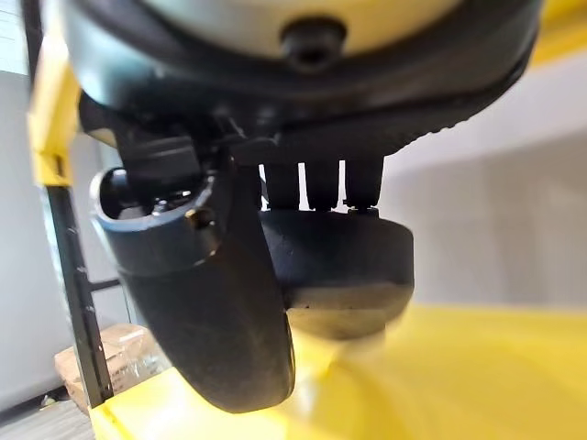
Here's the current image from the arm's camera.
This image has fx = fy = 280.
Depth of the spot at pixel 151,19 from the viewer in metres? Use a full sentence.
Along the camera's viewing axis, the spot at pixel 151,19 is 0.043 m out.
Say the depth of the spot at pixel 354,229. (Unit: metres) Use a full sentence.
The spot at pixel 354,229 lies at roughly 0.112 m from the camera.
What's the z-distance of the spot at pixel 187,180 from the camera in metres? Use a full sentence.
The distance from the camera to the spot at pixel 187,180 is 0.063 m.
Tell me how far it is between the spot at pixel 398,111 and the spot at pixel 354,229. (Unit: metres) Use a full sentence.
The distance separating the spot at pixel 398,111 and the spot at pixel 354,229 is roughly 0.061 m.
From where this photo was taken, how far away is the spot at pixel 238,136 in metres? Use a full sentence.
The depth of the spot at pixel 238,136 is 0.061 m.
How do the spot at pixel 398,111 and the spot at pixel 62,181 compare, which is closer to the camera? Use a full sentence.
Measured from the camera, the closer of the spot at pixel 398,111 and the spot at pixel 62,181 is the spot at pixel 398,111.
